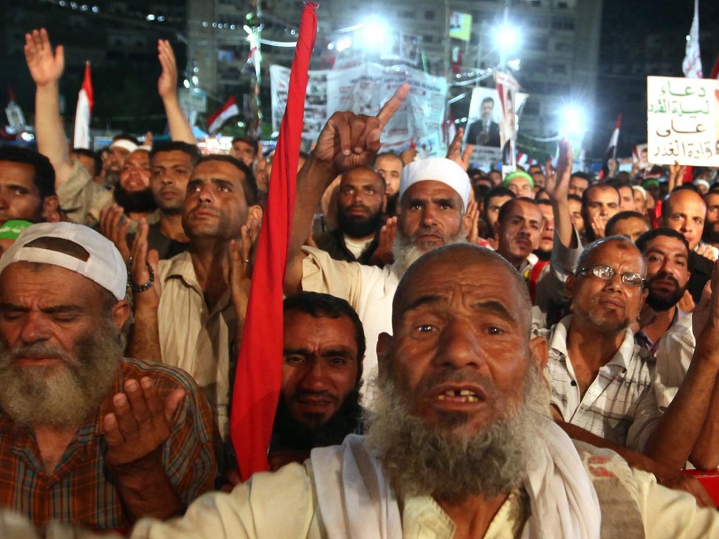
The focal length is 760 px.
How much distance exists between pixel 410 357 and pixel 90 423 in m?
1.04

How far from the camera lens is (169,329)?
384 cm

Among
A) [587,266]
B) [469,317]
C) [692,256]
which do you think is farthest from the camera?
[692,256]

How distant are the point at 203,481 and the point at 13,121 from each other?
61.8 ft

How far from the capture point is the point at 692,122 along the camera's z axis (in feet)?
24.6

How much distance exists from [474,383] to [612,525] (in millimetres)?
457

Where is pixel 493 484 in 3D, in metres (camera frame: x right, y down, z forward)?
(0.31, 0.50, 1.75)

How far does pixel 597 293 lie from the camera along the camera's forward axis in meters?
3.43

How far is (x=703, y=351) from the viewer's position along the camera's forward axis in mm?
2663

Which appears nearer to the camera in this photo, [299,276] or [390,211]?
[299,276]

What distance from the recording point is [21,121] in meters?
19.8

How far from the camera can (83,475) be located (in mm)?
2252

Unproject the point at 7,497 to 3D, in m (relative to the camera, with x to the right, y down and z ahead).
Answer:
(-1.00, 0.65, 2.20)

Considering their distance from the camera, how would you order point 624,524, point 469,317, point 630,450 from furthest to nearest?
point 630,450 > point 469,317 > point 624,524

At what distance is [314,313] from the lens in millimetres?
3012

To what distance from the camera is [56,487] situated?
7.32 feet

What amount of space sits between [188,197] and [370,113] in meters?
4.83

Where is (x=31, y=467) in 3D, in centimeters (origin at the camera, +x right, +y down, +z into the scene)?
(-95, 58, 224)

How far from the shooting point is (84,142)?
11686 millimetres

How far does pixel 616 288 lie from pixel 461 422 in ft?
6.05

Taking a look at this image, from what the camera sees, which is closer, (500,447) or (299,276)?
(500,447)

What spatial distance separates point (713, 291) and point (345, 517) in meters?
1.72

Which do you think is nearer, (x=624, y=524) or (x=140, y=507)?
(x=624, y=524)
